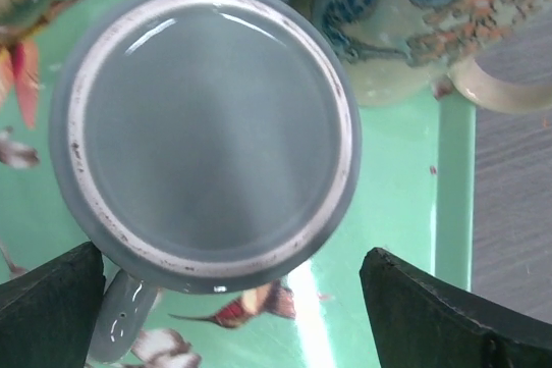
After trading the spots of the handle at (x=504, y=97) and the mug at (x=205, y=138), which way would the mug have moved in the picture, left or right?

right

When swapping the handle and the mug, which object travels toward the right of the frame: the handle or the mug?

the mug

